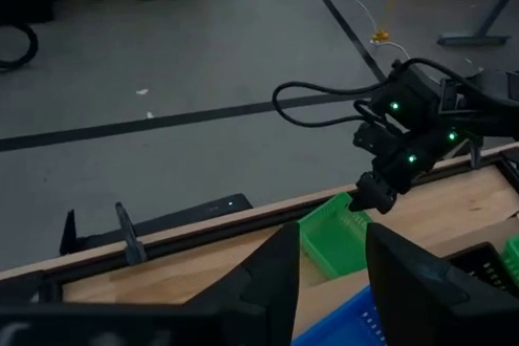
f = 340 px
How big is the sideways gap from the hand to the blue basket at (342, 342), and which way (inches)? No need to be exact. Right by 1 in
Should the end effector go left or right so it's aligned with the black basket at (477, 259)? Right
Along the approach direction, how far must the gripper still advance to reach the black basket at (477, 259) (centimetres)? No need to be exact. About 23 cm
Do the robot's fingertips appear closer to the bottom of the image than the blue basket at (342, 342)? No
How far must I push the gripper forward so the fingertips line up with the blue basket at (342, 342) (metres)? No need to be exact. About 0.16 m
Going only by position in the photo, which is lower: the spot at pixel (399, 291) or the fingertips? The spot at pixel (399, 291)
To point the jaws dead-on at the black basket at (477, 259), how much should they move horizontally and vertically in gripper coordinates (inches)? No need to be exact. Right by 7 in, down by 6 in
